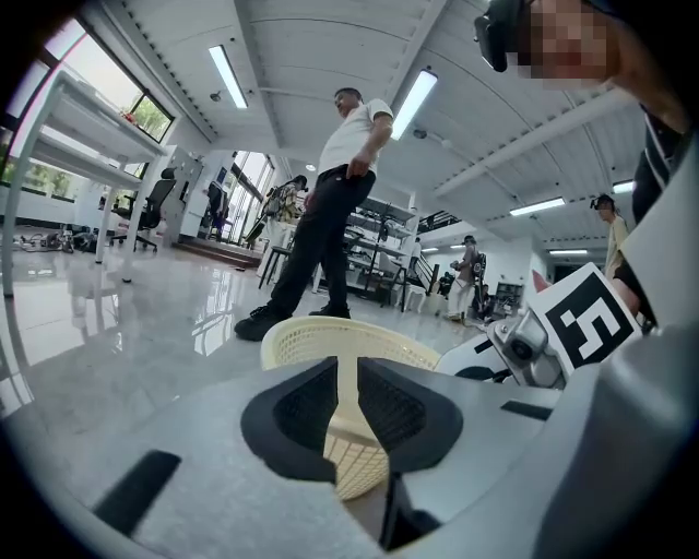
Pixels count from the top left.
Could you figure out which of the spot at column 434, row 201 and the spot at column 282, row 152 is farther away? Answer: The spot at column 434, row 201
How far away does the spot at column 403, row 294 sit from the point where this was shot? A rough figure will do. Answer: 2.3 m
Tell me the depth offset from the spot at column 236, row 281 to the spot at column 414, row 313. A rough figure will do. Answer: 0.9 m
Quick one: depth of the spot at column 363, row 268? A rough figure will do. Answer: 3.1 m
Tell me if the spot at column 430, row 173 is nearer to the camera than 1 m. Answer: No
